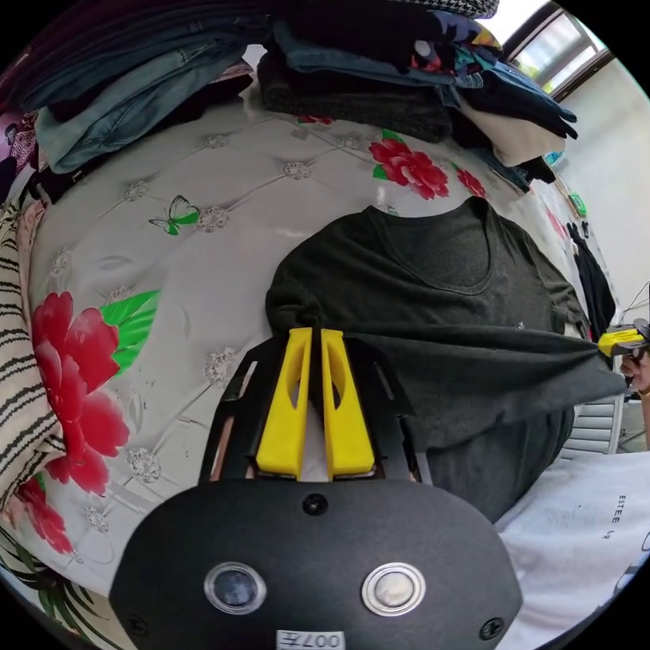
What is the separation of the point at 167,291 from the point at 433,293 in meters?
0.29

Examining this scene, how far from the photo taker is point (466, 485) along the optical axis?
0.691 ft

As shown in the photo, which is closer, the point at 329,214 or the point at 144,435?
the point at 144,435

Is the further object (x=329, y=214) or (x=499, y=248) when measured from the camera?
(x=499, y=248)

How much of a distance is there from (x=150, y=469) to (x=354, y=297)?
0.873 ft

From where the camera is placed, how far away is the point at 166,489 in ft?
0.47

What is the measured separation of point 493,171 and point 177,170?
74.2cm

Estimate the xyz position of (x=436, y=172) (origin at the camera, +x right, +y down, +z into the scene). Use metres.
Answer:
(0.215, -0.293, 0.343)

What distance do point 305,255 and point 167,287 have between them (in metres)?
0.14

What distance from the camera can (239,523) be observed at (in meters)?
0.04

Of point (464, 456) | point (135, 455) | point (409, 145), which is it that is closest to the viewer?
point (135, 455)

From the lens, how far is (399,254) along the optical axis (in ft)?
0.83

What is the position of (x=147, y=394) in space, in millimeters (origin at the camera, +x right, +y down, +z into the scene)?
(-161, 62, 159)

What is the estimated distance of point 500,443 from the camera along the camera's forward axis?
0.24m

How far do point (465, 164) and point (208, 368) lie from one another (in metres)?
0.65

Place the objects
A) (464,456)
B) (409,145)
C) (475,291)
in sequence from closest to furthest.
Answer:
(464,456), (475,291), (409,145)

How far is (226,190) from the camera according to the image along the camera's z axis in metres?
0.22

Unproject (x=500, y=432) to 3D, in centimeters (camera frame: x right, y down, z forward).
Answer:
(25.1, 15.2, 23.9)

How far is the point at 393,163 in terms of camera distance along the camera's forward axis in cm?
31.2

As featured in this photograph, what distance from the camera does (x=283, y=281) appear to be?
0.21 metres

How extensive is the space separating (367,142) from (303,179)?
0.17 m

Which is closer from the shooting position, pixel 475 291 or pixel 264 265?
pixel 264 265

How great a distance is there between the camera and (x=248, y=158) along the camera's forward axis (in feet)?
0.79
